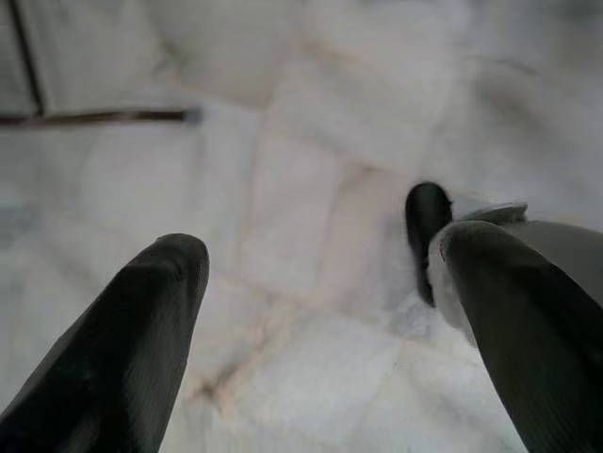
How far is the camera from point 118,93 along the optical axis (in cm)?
77.8

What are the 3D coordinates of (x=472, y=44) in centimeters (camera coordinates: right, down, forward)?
(25.1, -27.3, 57.2)

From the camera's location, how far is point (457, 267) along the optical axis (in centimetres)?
9.8

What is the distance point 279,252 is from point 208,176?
0.181 m

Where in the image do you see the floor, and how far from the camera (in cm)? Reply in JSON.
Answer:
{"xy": [311, 142], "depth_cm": 62.2}

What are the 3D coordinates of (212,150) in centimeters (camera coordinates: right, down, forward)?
(-15.9, -13.2, 66.2)

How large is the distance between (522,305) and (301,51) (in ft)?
2.055

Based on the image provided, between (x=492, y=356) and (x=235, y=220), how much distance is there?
0.594 meters

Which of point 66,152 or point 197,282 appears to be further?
point 66,152

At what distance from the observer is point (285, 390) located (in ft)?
2.130

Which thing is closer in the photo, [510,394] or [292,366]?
[510,394]

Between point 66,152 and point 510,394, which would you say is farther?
point 66,152

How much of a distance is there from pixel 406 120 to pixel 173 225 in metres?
0.434

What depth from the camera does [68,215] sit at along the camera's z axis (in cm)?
82.0

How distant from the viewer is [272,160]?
0.636 m

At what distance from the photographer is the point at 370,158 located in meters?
0.607

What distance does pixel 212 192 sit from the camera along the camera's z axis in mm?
663

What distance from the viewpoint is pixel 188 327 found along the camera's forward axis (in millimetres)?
91
